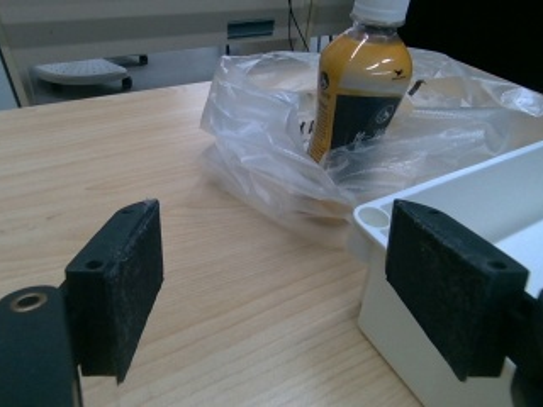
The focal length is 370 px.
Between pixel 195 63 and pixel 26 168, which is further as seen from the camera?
pixel 195 63

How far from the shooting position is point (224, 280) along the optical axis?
24.7cm

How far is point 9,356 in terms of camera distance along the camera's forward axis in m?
0.049

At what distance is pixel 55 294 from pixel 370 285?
171 mm

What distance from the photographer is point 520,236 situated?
1.045 ft

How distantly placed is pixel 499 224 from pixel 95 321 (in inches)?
12.28

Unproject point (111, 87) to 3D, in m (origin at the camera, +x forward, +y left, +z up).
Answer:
(1.788, 0.811, 0.588)

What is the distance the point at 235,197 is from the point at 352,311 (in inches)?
5.24

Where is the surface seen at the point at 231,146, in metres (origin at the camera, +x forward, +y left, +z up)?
(0.246, 0.027, 0.038)

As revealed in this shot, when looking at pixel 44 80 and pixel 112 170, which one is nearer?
pixel 112 170

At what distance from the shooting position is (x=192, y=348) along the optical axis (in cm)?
20.8

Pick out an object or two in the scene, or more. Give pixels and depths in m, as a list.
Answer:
- bottle (358,77): 0.224 m

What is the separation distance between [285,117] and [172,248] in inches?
4.94

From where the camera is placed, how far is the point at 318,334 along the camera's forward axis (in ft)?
0.738

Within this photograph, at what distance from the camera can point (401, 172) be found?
21.8 centimetres

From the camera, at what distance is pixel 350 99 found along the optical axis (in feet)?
0.762

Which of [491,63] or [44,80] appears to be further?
[44,80]

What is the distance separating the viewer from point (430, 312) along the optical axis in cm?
8.8
